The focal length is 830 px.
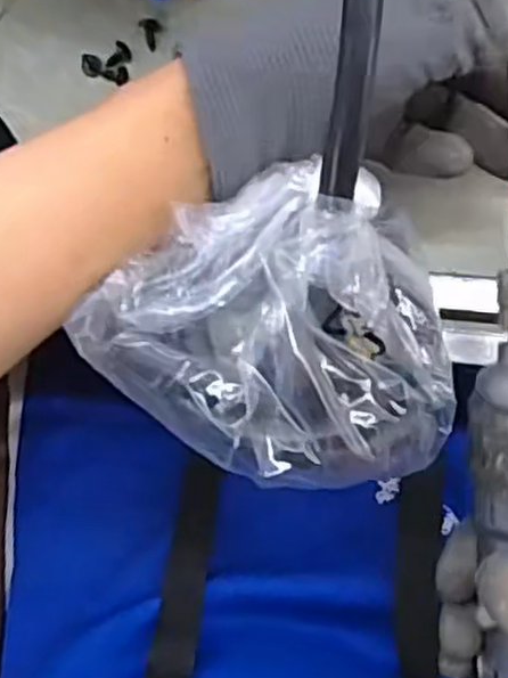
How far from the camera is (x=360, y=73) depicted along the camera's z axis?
23.1 cm

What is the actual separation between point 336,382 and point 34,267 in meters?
0.10

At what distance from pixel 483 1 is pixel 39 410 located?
386 mm

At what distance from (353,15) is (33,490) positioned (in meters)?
0.40

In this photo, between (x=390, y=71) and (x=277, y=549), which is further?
(x=277, y=549)

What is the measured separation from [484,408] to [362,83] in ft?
0.44

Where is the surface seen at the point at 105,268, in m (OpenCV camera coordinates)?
(-0.049, -0.023, 0.280)

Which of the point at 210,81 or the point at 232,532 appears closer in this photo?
the point at 210,81

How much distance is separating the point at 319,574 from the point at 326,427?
0.30 meters

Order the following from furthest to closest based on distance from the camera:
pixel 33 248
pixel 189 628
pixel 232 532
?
pixel 232 532, pixel 189 628, pixel 33 248

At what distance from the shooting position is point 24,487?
54.3 centimetres

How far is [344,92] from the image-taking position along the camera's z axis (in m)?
0.23

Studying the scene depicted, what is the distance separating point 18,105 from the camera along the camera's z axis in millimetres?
404

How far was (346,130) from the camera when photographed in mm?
237

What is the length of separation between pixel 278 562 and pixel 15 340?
305 mm

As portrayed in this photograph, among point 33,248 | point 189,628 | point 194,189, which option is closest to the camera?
point 33,248

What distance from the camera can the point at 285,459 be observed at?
0.855 feet

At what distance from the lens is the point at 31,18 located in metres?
0.41

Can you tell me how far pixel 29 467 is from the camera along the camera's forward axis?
0.55 m

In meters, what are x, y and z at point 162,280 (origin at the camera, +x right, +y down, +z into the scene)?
(-0.030, -0.019, 0.270)

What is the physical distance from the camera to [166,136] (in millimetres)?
268

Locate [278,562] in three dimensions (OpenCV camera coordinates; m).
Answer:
(0.016, 0.143, 0.527)
